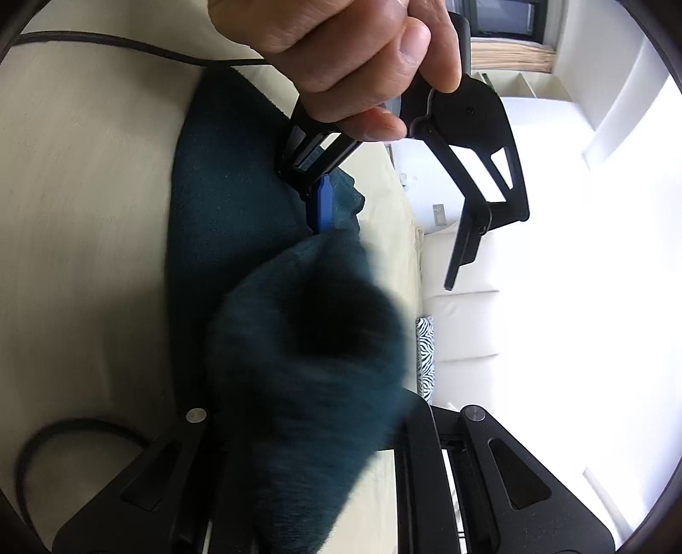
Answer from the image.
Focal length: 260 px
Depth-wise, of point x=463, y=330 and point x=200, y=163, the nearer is point x=200, y=163.
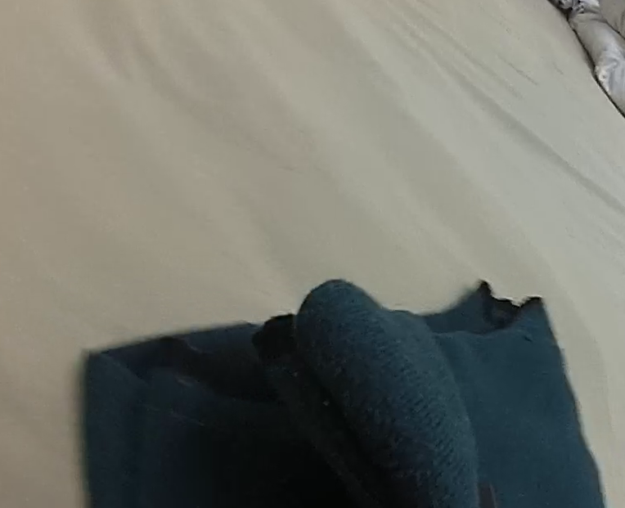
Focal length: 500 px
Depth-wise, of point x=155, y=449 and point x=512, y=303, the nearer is point x=155, y=449.
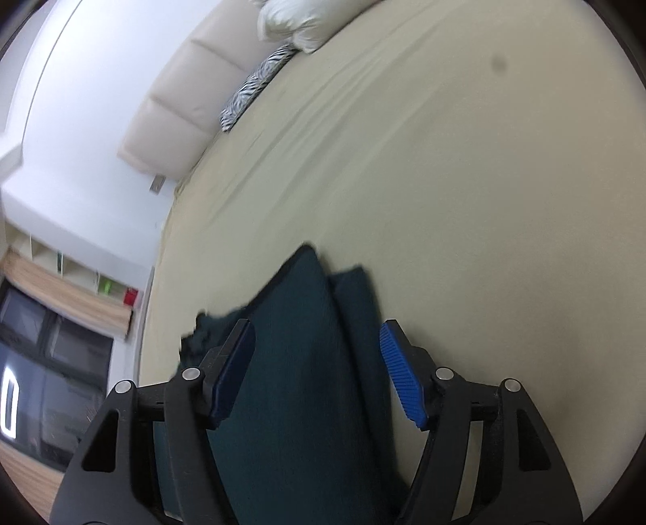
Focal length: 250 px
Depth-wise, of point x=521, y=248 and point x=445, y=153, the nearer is point x=521, y=248.
